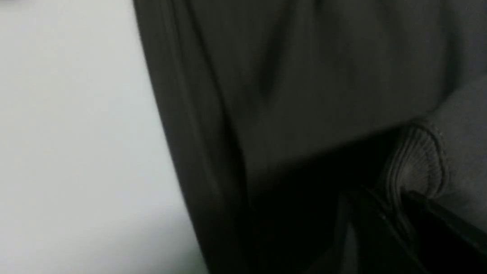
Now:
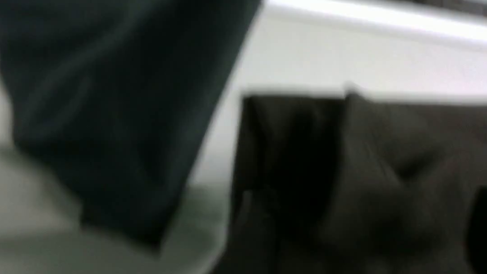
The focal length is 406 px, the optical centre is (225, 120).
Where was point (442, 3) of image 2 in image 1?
out of view
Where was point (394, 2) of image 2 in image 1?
out of view
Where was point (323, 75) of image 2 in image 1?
out of view
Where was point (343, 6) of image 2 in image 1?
out of view
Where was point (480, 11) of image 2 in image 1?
out of view
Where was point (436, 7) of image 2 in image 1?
out of view
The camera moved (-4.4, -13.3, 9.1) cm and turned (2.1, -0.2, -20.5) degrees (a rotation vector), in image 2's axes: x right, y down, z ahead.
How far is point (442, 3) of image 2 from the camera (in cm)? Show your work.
Same point in image 1: out of view, so can't triangulate
Depth ~ 16.8 cm
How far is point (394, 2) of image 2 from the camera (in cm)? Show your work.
Same point in image 1: out of view, so can't triangulate
Depth ~ 16.3 cm
